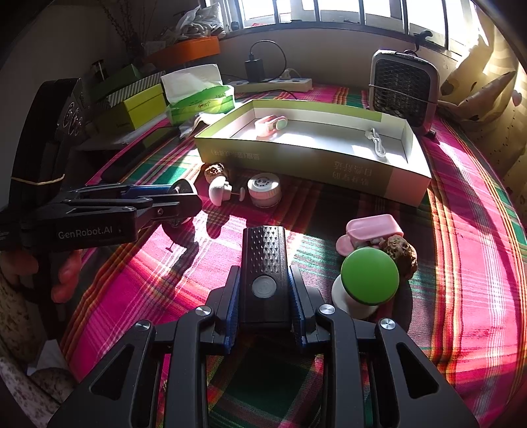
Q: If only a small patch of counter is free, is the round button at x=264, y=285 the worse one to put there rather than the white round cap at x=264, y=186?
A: no
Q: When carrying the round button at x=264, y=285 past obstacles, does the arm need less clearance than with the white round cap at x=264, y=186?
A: yes
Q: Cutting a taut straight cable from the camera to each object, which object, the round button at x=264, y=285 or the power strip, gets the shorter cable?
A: the round button
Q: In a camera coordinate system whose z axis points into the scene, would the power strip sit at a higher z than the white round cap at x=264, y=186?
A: yes
